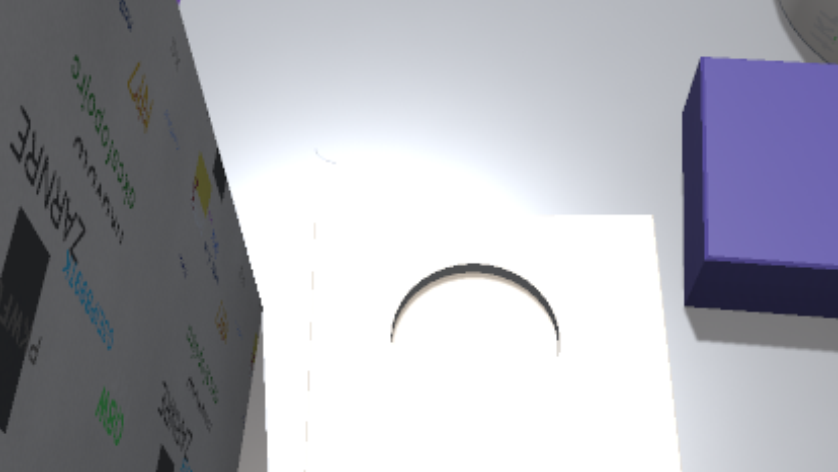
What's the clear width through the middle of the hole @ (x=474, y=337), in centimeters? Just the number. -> 4.1
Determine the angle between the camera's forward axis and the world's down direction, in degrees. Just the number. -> 30
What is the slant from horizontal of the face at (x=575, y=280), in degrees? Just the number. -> 0
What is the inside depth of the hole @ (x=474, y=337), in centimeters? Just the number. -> 0.5
